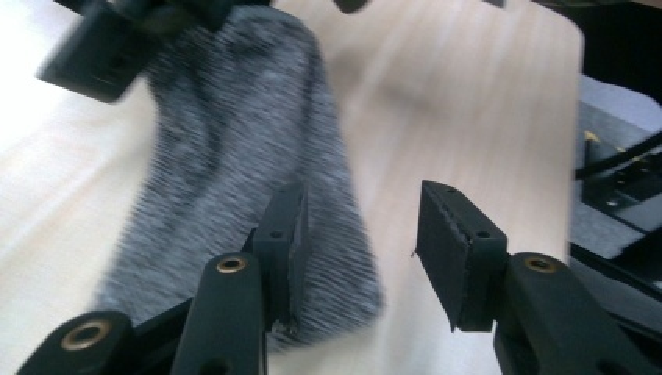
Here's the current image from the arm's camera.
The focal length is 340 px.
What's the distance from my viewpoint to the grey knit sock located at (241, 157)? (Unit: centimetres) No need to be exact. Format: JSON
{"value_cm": 16}

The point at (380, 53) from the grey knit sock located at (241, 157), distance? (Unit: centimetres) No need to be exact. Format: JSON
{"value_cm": 13}

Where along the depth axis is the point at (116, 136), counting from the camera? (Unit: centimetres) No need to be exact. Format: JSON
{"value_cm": 16}

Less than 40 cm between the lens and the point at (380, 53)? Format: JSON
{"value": true}

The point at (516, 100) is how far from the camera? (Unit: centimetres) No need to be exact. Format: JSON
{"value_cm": 24}

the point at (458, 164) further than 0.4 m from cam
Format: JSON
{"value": false}

